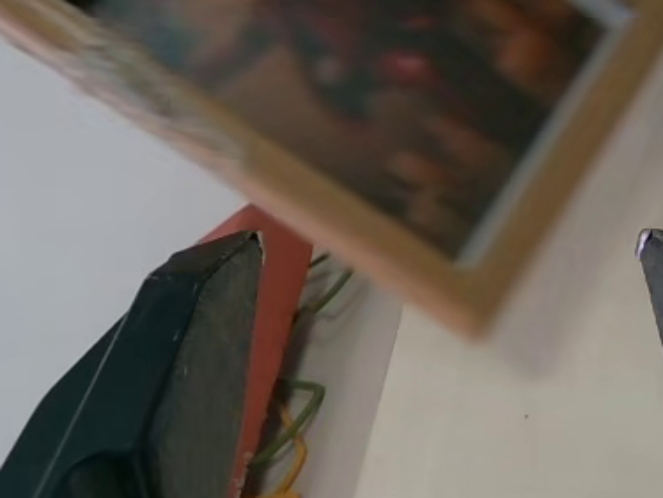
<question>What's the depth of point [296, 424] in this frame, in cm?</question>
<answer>Depth: 35.7 centimetres.</answer>
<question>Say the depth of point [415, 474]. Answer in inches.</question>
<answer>Point [415, 474] sits about 8.9 inches away.</answer>
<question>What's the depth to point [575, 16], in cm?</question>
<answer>Point [575, 16] sits about 21.3 centimetres away.</answer>
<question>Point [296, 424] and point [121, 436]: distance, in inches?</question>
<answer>It's about 11.9 inches.</answer>
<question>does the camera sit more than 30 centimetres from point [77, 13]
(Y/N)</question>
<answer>N.</answer>
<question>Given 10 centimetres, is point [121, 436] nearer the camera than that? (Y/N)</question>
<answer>Y.</answer>
